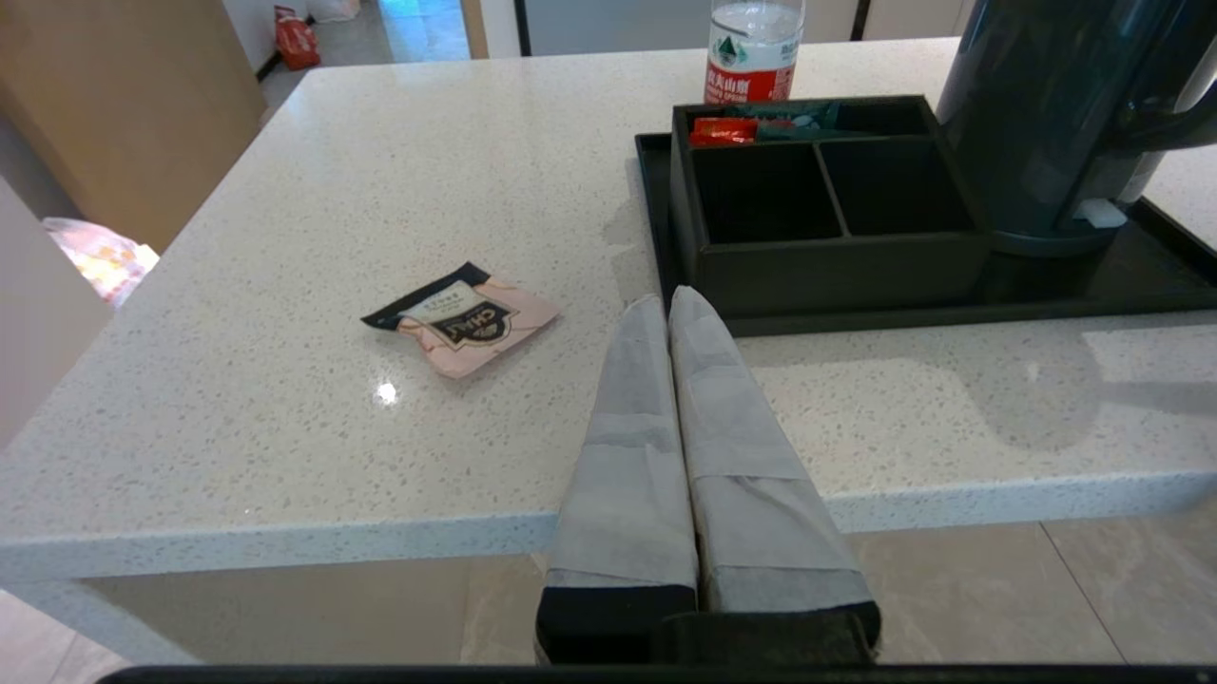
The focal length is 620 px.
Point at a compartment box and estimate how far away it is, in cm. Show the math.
Position in the image: (825, 224)
Edge pixels: (827, 138), (834, 308)
Size in the image = sqrt((834 - 827)**2 + (308 - 138)**2) = 170 px
Actual size ~ 9.9 cm
Depth = focal length * actual size / size in the image = 620 * 9.9 / 170 = 36.1 cm
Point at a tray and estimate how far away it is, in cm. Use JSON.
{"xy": [1151, 276], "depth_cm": 39.2}
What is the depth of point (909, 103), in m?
0.379
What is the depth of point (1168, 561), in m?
1.129
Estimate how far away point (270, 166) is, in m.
0.534
